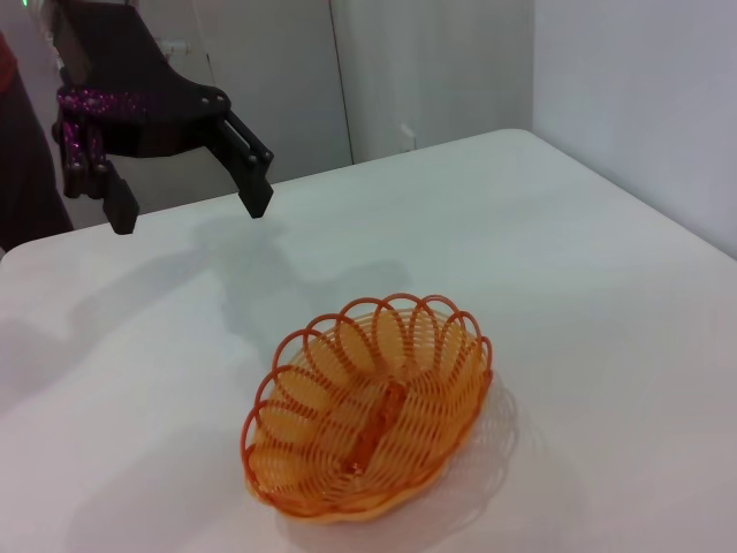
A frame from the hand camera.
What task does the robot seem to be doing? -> Possibly reaching for a basket
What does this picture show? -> A dark gripper is held above a white table that has a yellow-orange woven basket on it.
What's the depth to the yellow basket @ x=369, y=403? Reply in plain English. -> About 46.5 cm.
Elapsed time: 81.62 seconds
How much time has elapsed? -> 81.62 seconds
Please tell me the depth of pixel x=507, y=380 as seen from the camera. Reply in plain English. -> Around 48.3 cm.
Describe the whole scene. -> An oval woven basket in yellow-orange, with a looped reddish-orange rim, sits on a white table. A dark gripper with some glittery purple parts reaches in from the upper left. Pale grey and white panels stand behind and beside the table.
